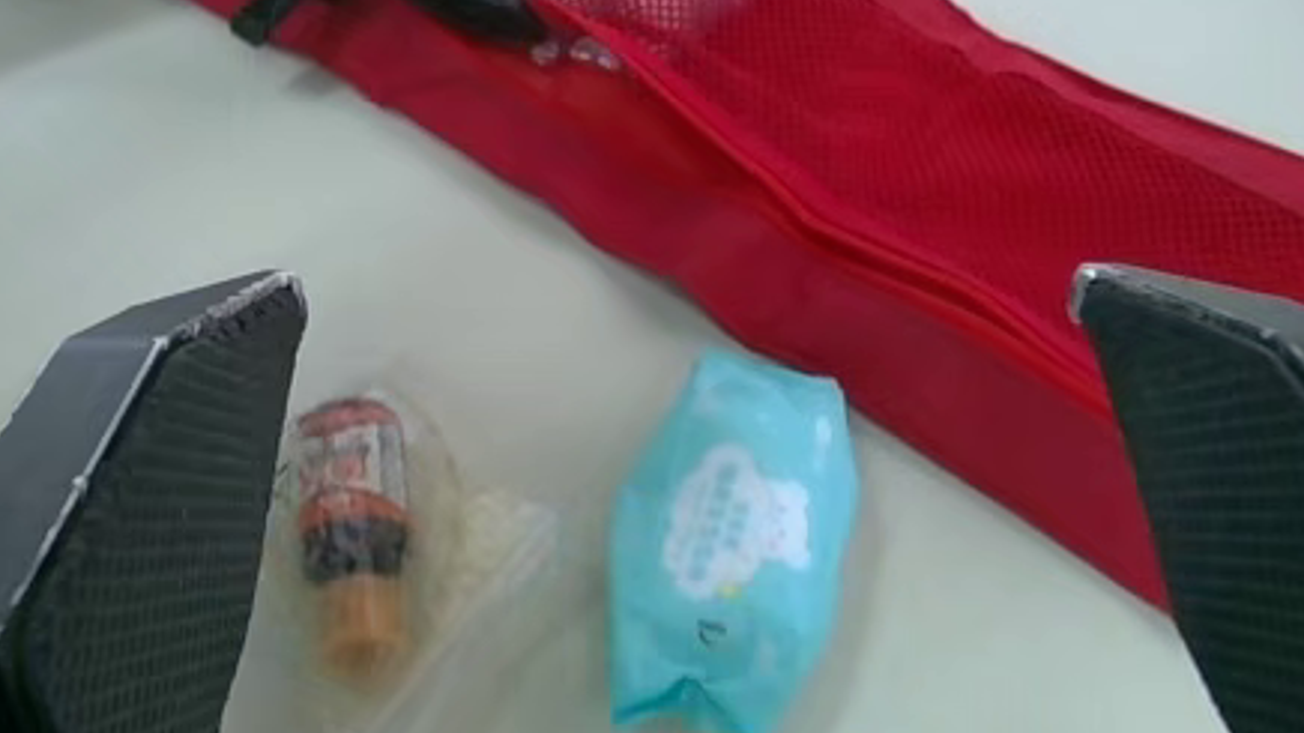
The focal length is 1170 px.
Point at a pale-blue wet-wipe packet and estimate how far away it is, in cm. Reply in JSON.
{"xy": [731, 528], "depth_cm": 26.1}
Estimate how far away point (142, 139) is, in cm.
37.6
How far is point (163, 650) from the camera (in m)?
0.07
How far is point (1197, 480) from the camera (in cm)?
8.4
